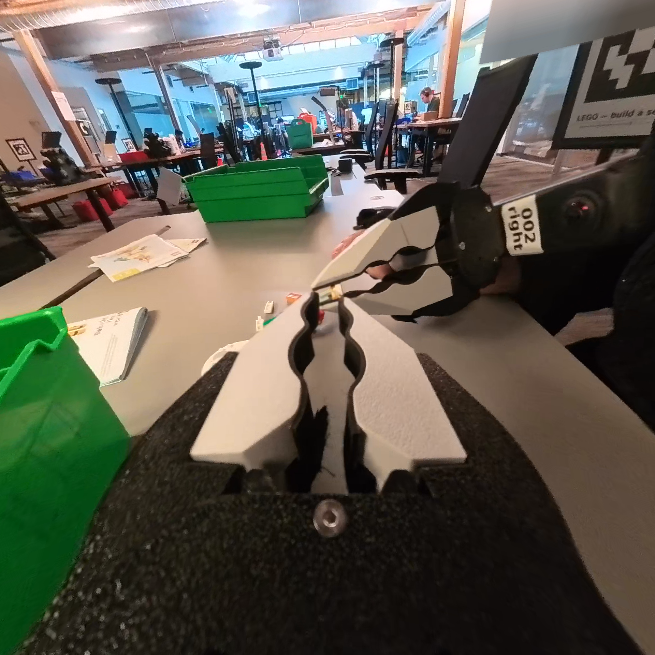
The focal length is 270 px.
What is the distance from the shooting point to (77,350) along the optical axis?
0.156m

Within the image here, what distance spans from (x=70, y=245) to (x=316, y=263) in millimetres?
4543

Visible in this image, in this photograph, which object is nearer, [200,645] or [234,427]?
[200,645]

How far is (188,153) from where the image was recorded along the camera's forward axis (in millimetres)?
4110

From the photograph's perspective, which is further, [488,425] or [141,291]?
[141,291]

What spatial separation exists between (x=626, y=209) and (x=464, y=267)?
0.081 meters

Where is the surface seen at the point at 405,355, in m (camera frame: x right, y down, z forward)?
(0.027, 0.010, 0.094)

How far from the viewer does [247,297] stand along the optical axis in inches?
13.84

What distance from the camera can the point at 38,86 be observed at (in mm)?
4821

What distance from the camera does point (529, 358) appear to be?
0.222 metres

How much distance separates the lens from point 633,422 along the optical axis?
0.171 meters

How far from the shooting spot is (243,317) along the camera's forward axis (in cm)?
31.4

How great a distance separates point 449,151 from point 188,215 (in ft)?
3.441

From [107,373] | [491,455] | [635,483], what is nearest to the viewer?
[491,455]

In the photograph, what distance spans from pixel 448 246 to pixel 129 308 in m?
0.385

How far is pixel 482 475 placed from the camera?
0.060m

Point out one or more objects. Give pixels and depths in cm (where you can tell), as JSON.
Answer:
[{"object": "loose bricks", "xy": [269, 307], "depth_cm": 31.6}, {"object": "grey table", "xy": [219, 294], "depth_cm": 36.7}, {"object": "green bin", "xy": [46, 407], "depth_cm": 12.1}, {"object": "orange brick", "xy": [292, 296]}, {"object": "tiny tan-and-white plastic lego assembly", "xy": [330, 294], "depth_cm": 16.2}]

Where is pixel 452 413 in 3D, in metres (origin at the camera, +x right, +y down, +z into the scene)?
(0.034, 0.023, 0.074)
